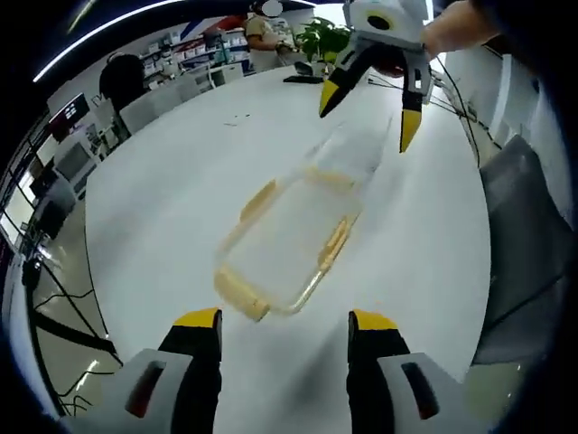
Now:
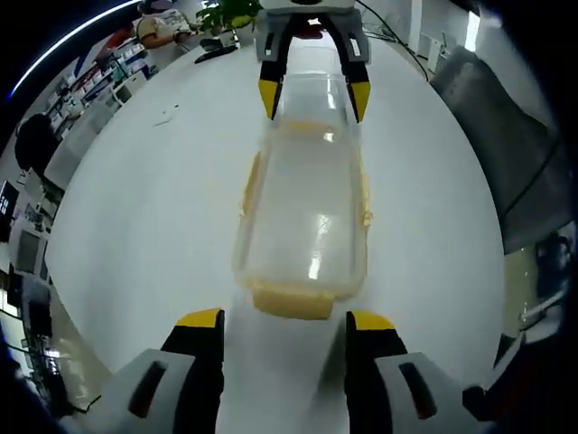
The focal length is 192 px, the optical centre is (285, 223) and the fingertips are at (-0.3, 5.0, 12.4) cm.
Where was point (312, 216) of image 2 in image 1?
[291, 247]
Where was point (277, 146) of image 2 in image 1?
[298, 184]
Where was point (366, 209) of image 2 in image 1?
[329, 255]
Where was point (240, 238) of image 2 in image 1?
[230, 236]
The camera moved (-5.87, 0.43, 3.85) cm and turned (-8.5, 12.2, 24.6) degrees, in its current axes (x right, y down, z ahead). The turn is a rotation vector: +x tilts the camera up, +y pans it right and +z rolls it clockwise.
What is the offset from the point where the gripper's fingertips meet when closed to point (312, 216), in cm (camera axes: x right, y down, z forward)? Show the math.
In image 1: (291, 247)
Lens distortion: small
Without the rotation = (291, 247) rotated by (8.5, -12.2, -24.6) degrees = (255, 223)
Disparity in x = 255 - 312 = -57 px
Pixels from centre = 255 - 285 = -30 px
Depth = (focal length * move right - pixels from centre * move ahead) / disparity = (192 * (-5.87) - (-30) * 3.85) / (-57) = (-1127.04 - (-115.5)) / (-57) = -1011.54 / (-57) = 17.7 cm
Right of the camera = (x - centre x) * depth / focal length = (312 - 285) * 17.7 / 192 = 2.5 cm
Down from the camera = (y - centre y) * depth / focal length = (216 - 223) * 17.7 / 192 = -0.6 cm
Offset = (right, down, depth) - fingertips = (2.5, -0.6, 17.7) - (-0.3, 5.0, 12.4) = (2.8, -5.6, 5.3) cm
If I closed now, would that point be between the fingertips? no
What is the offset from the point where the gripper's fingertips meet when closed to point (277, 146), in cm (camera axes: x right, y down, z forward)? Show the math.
In image 1: (298, 184)
Lens distortion: small
Without the rotation = (298, 184) rotated by (8.5, -12.2, -24.6) degrees = (233, 160)
Disparity in x = 233 - 277 = -44 px
Pixels from centre = 233 - 285 = -52 px
Depth = (focal length * move right - pixels from centre * move ahead) / disparity = (192 * (-5.87) - (-52) * 3.85) / (-44) = (-1127.04 - (-200.2)) / (-44) = -926.84 / (-44) = 21.1 cm
Right of the camera ≈ -0.9 cm
Down from the camera ≈ -9.0 cm
Offset = (right, down, depth) - fingertips = (-0.9, -9.0, 21.1) - (-0.3, 5.0, 12.4) = (-0.6, -14.0, 8.7) cm
If I closed now, would that point be between the fingertips? no
